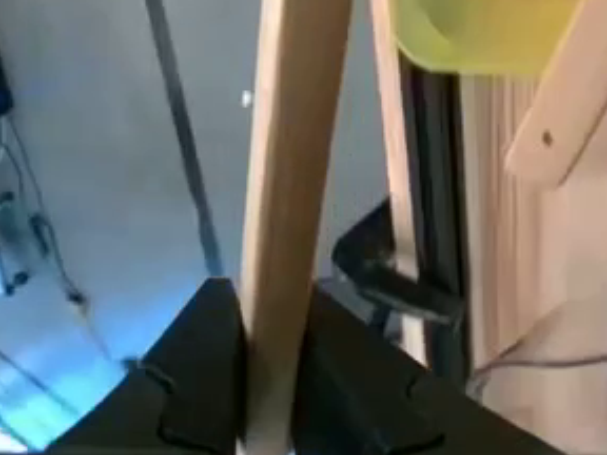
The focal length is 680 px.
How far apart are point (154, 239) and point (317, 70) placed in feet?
7.448

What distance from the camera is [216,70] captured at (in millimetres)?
1722

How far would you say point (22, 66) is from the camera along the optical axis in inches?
91.63

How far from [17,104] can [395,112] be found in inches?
96.72

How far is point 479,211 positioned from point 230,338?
0.293m

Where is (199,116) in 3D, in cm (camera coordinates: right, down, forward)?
(-28.9, -30.4, 184.7)

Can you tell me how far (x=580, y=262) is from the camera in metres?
0.339

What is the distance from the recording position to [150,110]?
77.35 inches

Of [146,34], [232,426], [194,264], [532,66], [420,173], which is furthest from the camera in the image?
[194,264]

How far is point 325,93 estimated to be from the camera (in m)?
0.074

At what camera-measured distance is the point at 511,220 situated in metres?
0.352

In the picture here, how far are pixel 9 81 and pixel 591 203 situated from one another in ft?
8.217

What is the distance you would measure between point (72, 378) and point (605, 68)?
3.587 metres

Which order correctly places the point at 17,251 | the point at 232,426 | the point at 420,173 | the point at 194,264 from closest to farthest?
1. the point at 232,426
2. the point at 420,173
3. the point at 194,264
4. the point at 17,251

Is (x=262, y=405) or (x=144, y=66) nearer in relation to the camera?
(x=262, y=405)

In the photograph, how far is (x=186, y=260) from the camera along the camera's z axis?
87.02 inches

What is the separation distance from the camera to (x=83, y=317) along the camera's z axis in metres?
2.981

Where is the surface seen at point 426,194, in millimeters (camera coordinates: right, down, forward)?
(61, -17, 363)

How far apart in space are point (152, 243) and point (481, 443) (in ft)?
7.550

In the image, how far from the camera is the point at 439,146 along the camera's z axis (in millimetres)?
346

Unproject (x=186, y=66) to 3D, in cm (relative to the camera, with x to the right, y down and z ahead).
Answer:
(-31.3, -43.0, 178.3)

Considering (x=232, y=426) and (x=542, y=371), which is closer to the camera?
(x=232, y=426)

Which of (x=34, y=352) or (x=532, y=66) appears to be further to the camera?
(x=34, y=352)
